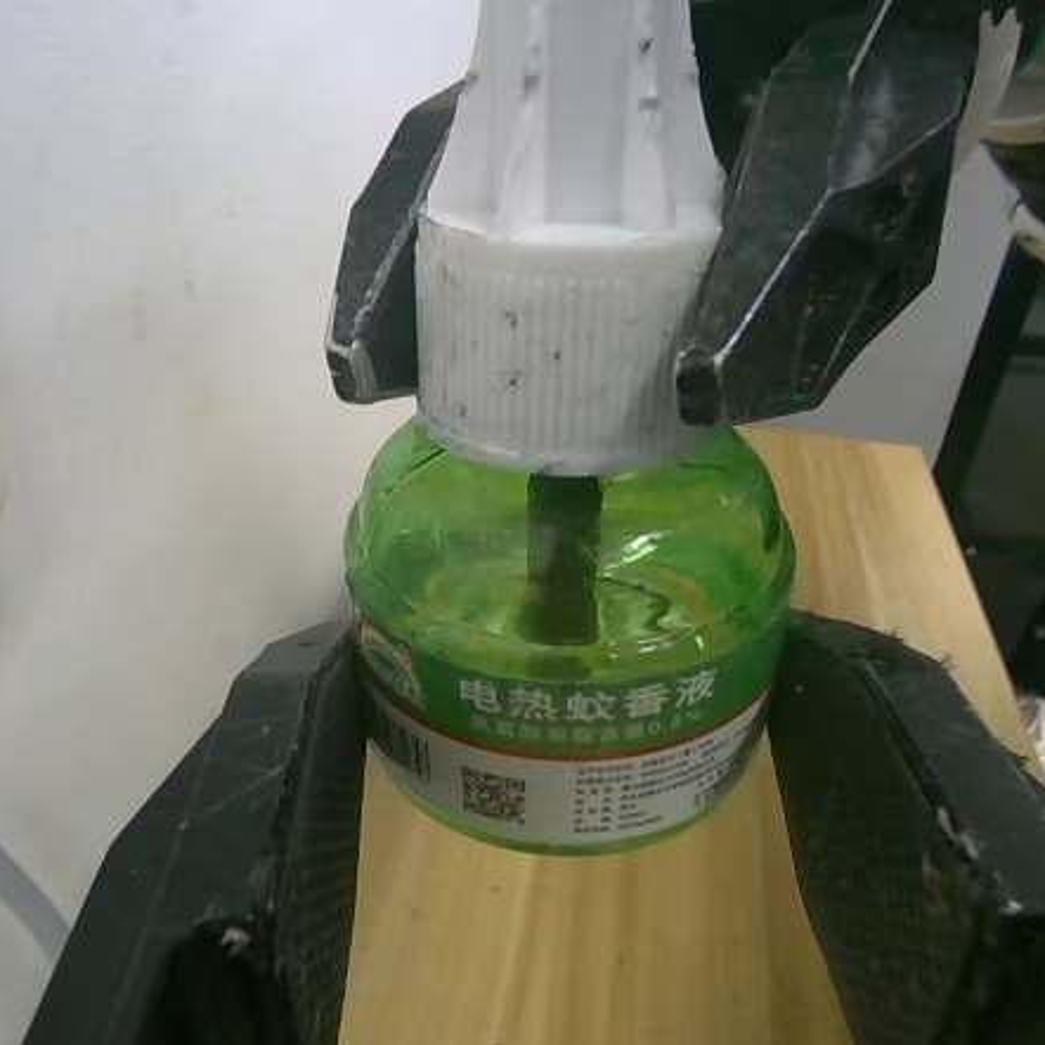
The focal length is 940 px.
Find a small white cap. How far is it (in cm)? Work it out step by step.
Position in the image: (568, 225)
Opposite edges: (419, 237), (717, 237)
Size in pixels = 717 - 419 = 298 px
Physical size: about 2.2 cm
Distance = focal length * physical size / size in pixels = 940 * 2.2 / 298 = 6.9 cm
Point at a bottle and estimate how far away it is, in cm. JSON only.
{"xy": [568, 556], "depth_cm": 7.1}
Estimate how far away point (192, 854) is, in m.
0.063
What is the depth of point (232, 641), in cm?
32.0
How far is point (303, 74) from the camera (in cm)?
31.1
